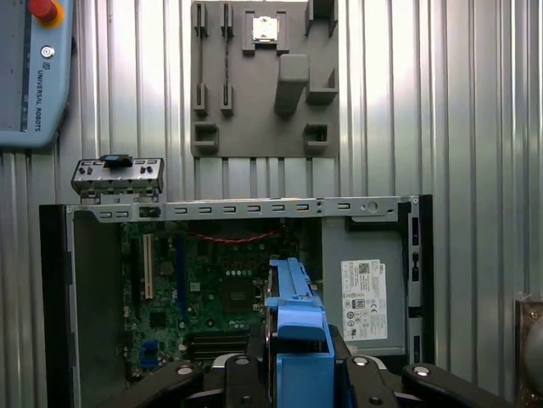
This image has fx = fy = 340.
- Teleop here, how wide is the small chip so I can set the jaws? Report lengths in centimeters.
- 3.3 centimeters
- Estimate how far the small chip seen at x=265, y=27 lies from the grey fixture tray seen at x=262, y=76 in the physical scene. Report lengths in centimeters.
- 6.4 centimeters
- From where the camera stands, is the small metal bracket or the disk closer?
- the disk
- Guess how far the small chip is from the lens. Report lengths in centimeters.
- 45.2 centimeters
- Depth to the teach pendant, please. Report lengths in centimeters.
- 43.1 centimeters
